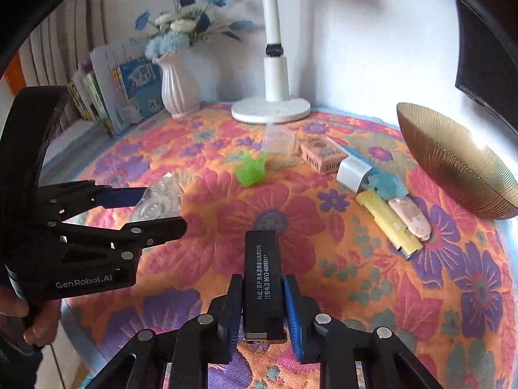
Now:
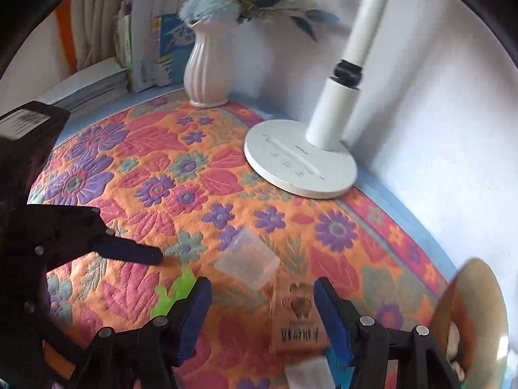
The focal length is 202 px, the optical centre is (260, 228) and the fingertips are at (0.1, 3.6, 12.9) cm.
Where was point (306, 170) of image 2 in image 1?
[279, 109]
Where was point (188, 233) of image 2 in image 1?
[232, 153]
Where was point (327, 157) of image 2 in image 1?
[286, 103]
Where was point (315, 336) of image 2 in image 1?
[337, 152]
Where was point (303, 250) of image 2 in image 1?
[303, 138]
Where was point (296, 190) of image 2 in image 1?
[280, 119]
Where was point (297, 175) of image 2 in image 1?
[275, 113]
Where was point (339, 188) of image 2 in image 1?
[303, 111]
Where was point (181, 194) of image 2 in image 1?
[212, 144]
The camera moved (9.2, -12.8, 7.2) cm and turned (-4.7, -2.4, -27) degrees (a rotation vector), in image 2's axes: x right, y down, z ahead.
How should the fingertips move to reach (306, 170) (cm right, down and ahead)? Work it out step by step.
In image 1: (279, 109)
Lens distortion: too large to triangulate
Estimated depth ≈ 22.7 cm
Right of the camera ≈ 5.4 cm
Down from the camera ≈ -6.9 cm
From the fingertips = (right, down, depth) - fingertips = (5.4, -6.9, 22.7) - (0.1, 3.6, 12.9) = (5.3, -10.5, 9.8) cm
Between the fingers? no
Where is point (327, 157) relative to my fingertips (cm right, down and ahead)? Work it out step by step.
In image 1: (286, 103)
Lens distortion: too large to triangulate
Estimated depth ≈ 25.0 cm
Right of the camera ≈ 9.0 cm
Down from the camera ≈ -9.7 cm
From the fingertips = (right, down, depth) - fingertips = (9.0, -9.7, 25.0) - (0.1, 3.6, 12.9) = (8.9, -13.3, 12.1) cm
Between the fingers? no
